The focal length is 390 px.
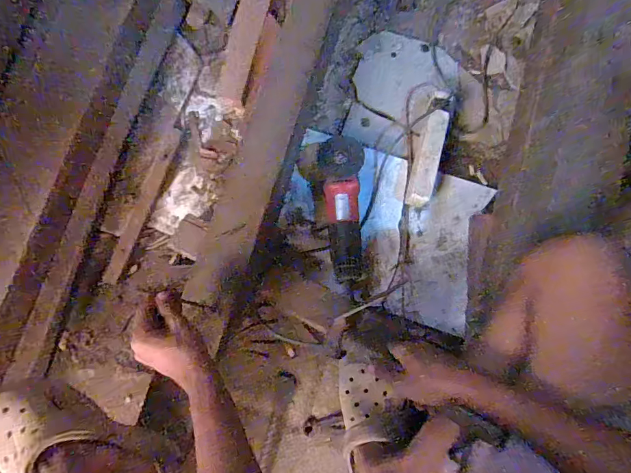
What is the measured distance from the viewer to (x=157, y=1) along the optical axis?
0.837 meters

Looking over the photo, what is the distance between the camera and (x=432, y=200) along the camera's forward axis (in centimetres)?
78.0

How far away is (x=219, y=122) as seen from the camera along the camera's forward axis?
33.11 inches

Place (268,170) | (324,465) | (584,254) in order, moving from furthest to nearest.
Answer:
(268,170) > (324,465) > (584,254)

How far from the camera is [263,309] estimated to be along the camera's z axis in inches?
29.41

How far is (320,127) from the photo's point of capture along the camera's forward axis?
821 mm

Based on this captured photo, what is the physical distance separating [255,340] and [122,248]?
31.7 centimetres

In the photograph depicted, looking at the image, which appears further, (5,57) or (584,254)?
(5,57)

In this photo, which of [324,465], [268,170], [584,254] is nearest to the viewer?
[584,254]

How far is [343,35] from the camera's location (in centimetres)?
87.2

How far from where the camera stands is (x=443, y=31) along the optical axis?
0.907m

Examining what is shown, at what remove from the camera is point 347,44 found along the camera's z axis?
87.2 centimetres

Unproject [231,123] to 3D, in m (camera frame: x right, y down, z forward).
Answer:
(-0.178, -0.241, 0.839)

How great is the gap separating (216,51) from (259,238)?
44.2 cm

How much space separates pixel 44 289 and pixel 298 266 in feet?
1.476

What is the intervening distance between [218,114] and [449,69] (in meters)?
0.520

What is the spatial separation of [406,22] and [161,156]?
62.7 cm

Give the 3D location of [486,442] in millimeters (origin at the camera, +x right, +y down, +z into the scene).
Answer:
(192, 231, 428)

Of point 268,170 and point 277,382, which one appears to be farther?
point 268,170

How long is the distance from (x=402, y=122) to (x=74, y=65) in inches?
25.96

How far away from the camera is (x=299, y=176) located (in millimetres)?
789

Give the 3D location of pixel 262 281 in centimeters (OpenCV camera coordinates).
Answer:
(-10.3, 8.9, 76.0)

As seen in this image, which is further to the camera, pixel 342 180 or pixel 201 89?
pixel 201 89
